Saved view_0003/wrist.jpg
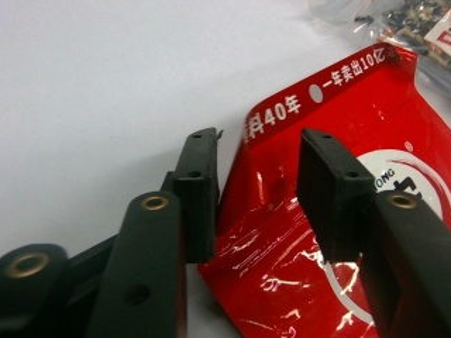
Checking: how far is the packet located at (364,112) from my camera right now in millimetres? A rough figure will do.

About 131 mm.

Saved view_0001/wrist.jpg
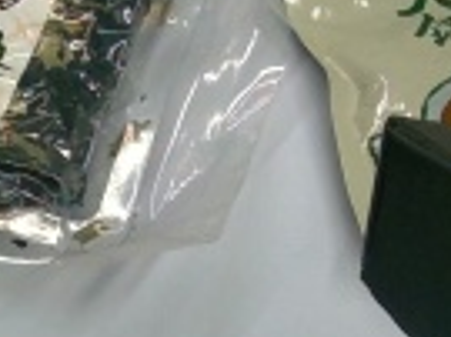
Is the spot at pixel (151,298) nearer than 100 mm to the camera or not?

No.

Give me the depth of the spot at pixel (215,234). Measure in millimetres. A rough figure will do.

About 213 mm.

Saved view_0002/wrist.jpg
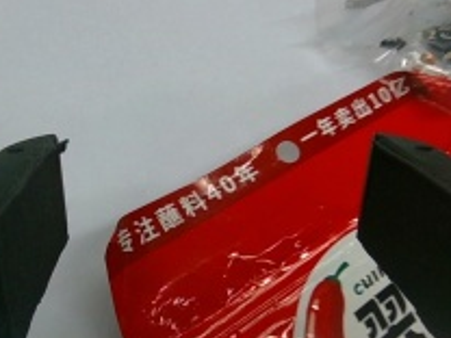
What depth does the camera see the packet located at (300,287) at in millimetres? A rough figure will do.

About 144 mm.

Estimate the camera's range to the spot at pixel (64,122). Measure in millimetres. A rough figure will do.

About 177 mm.

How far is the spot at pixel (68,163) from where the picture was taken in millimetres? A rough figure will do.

About 167 mm.

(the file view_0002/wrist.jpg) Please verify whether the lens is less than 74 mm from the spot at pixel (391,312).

No.

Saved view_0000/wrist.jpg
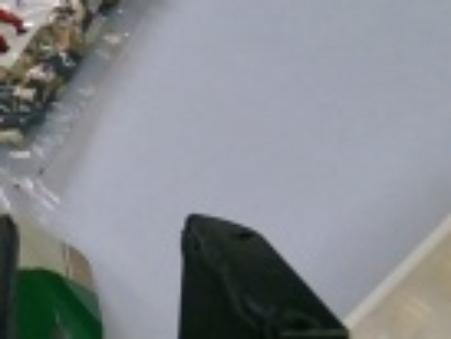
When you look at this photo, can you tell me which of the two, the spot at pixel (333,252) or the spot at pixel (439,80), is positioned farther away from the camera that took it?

The spot at pixel (439,80).

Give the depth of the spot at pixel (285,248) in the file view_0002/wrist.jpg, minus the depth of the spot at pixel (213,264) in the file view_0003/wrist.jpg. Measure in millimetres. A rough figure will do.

61 mm.

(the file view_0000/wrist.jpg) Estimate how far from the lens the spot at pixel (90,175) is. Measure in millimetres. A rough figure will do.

About 276 mm.

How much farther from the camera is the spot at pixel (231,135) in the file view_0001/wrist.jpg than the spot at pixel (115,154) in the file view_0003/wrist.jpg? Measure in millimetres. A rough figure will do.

129 mm.

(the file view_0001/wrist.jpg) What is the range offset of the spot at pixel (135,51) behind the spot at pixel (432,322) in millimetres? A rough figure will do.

About 145 mm.

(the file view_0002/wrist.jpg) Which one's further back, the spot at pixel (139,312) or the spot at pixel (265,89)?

The spot at pixel (265,89).

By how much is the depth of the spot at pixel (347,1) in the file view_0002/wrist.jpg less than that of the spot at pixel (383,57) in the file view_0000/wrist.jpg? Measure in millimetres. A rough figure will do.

100 mm.

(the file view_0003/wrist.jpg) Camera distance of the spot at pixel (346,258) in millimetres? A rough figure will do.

About 77 mm.

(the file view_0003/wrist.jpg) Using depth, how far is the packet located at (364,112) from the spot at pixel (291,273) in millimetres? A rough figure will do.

About 81 mm.

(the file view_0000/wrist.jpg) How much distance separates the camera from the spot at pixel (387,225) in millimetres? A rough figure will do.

About 291 mm.

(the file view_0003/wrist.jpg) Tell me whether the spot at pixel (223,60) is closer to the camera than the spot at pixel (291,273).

No.

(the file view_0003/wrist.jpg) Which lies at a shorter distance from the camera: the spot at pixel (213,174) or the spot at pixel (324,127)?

The spot at pixel (213,174).

